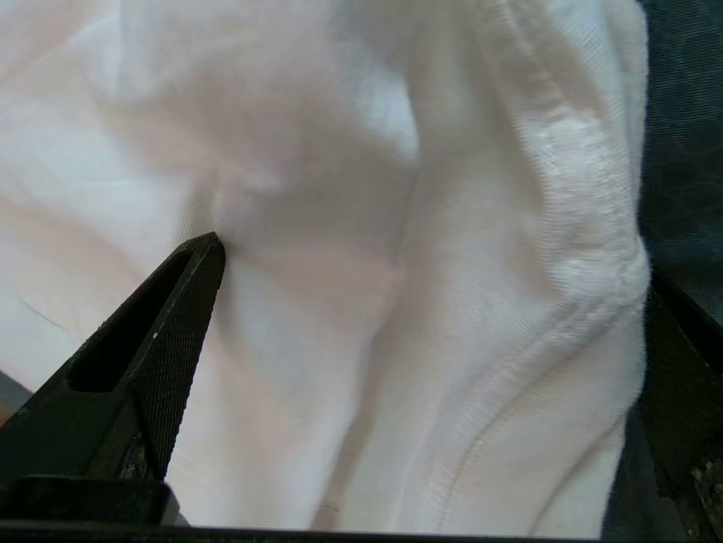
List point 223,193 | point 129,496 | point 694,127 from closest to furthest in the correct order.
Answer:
point 129,496, point 694,127, point 223,193

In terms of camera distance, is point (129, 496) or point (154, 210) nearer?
point (129, 496)

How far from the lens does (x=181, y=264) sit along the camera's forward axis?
0.111m

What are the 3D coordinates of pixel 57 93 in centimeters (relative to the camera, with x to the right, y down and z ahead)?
(-9.0, -5.3, 14.4)

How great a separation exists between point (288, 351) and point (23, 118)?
11.3 centimetres

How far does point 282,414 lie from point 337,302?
43mm

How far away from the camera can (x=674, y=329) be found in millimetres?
86

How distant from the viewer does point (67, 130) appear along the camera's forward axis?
5.70 inches

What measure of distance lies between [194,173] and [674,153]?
0.109m

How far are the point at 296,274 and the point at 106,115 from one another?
72 mm

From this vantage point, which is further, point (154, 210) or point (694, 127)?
point (154, 210)

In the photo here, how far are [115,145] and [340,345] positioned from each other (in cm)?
8.5

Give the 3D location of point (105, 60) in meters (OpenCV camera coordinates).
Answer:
(-0.068, -0.056, 0.129)

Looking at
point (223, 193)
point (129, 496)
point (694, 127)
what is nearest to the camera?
point (129, 496)

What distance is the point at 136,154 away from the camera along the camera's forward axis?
0.134 metres

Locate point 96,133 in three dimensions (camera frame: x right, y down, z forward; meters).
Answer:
(-0.076, -0.040, 0.140)

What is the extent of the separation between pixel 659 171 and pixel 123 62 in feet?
0.421

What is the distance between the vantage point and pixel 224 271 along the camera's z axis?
129 mm

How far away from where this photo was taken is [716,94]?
0.286ft

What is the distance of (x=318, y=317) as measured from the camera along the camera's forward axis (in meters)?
0.122

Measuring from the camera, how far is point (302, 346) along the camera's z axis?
0.128m

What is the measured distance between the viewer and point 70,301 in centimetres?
20.6
